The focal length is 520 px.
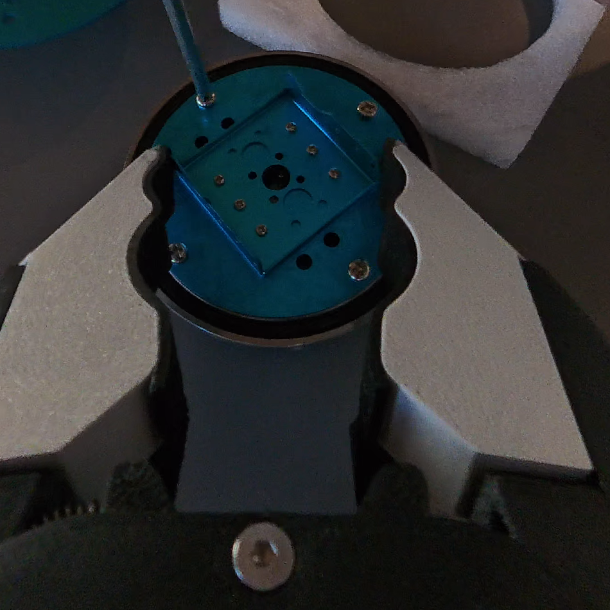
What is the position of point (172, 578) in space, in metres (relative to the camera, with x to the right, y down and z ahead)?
(-0.013, 0.024, 0.055)

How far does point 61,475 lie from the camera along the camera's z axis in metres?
0.07

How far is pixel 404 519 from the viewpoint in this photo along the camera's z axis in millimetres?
59

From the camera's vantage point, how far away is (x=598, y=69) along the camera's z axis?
0.17 meters

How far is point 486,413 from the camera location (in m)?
0.07

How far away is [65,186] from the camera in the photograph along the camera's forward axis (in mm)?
168

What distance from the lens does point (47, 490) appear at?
0.07 meters

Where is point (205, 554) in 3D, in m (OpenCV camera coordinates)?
(-0.010, 0.023, 0.056)

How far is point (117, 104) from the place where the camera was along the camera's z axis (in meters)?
0.17

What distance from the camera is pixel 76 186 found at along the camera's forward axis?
0.17m

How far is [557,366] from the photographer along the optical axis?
0.256ft
